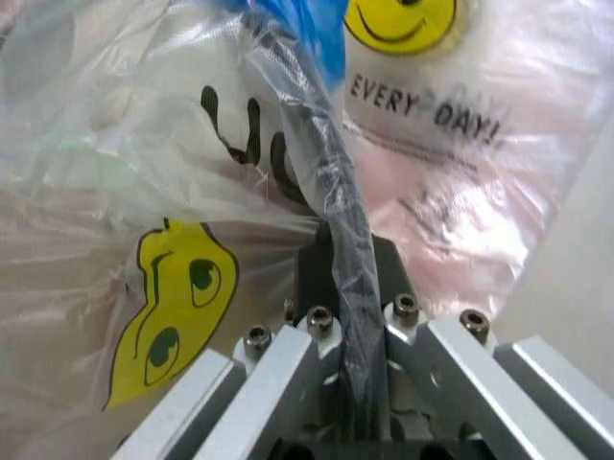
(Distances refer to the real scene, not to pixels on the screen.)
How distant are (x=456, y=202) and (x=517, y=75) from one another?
0.255ft

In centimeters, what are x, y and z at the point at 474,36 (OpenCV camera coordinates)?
(12.3, -10.6, 22.2)

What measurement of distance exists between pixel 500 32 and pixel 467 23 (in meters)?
0.022

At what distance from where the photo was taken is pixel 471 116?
0.233 m

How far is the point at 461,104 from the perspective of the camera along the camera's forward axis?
236 millimetres

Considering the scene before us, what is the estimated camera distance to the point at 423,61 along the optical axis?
0.244m

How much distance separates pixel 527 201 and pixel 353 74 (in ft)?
0.514

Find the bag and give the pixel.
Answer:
[191,192]

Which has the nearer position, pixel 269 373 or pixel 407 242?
pixel 269 373

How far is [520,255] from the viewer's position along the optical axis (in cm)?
22.8

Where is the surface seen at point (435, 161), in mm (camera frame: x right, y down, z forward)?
(108, -44, 255)

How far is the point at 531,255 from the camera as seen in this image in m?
0.226

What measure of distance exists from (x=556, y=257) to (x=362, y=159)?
0.570 feet

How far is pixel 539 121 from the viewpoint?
0.207 meters

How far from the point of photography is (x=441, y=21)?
0.759ft

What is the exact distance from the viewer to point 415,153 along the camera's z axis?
26.3 cm

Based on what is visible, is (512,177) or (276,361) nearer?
(276,361)

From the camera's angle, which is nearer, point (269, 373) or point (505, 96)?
point (269, 373)
